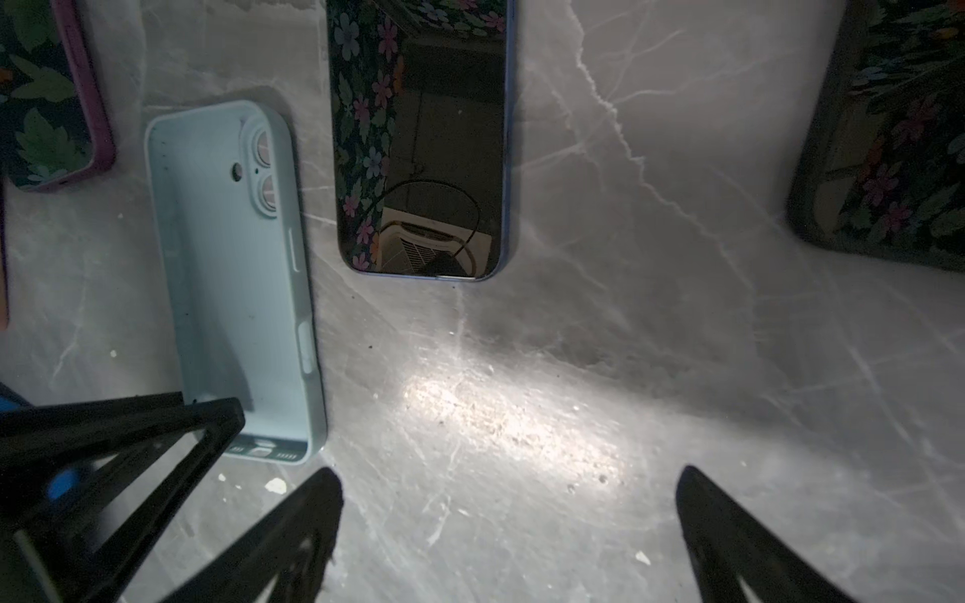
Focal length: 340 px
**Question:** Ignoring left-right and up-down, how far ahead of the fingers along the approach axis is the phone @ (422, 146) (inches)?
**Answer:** about 3 inches

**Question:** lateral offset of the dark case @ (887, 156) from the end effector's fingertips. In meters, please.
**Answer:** right 0.11 meters

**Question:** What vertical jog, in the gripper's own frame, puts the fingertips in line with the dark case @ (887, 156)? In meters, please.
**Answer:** up 0.08 meters

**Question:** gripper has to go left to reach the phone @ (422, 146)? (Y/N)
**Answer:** Y

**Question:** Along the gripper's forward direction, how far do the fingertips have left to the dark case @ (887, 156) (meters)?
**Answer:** about 0.04 meters

